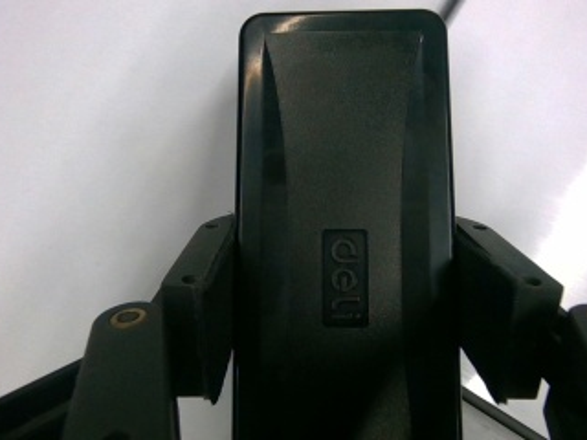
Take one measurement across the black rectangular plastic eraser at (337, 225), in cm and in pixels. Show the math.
Real size ≈ 4.3 cm
Edges: (239, 226), (452, 224)
Size in the image = √((452 − 239)² + (226 − 224)²) = 213 px
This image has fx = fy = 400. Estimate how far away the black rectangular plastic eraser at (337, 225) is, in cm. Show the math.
Depth = focal length × real size ÷ size in the image = 400 × 4.3 ÷ 213 = 8.1 cm
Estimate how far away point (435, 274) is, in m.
0.08
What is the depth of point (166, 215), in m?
0.13
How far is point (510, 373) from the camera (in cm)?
6.8
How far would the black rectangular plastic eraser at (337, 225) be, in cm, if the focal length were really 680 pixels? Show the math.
Depth = focal length × real size ÷ size in the image = 680 × 4.3 ÷ 213 = 13.7 cm
